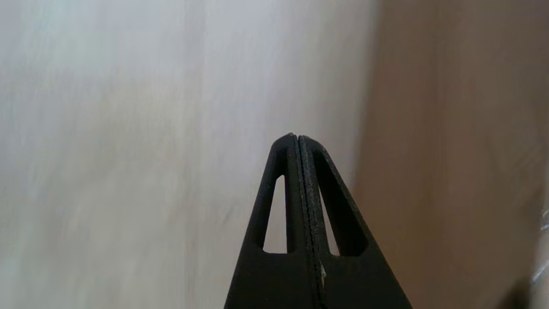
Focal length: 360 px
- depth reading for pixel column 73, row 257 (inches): 9
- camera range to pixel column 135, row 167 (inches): 9
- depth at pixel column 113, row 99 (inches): 8
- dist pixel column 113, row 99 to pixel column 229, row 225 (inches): 5
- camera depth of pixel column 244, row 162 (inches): 10
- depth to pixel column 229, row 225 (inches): 10
